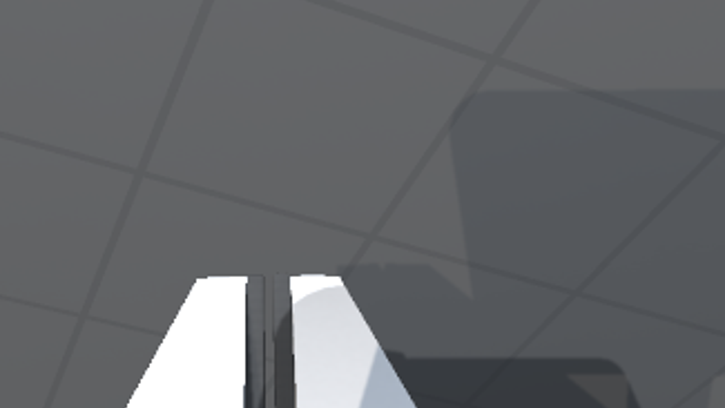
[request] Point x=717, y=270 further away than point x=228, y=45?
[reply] yes
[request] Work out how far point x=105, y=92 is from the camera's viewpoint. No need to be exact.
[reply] 123 millimetres
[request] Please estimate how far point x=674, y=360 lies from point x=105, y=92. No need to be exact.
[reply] 119 millimetres
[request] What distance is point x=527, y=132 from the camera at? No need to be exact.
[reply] 133 millimetres
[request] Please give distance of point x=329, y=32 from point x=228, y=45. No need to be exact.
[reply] 14 millimetres
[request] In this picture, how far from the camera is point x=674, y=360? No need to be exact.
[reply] 178 millimetres
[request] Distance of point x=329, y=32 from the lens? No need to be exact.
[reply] 118 millimetres
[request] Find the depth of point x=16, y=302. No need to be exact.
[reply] 156 millimetres
